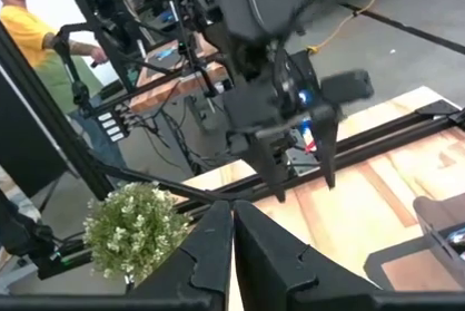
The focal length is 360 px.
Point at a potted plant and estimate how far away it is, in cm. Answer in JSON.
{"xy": [135, 226], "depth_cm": 58.6}
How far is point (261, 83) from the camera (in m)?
0.351
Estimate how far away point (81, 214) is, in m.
2.859
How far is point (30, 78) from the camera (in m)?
0.643
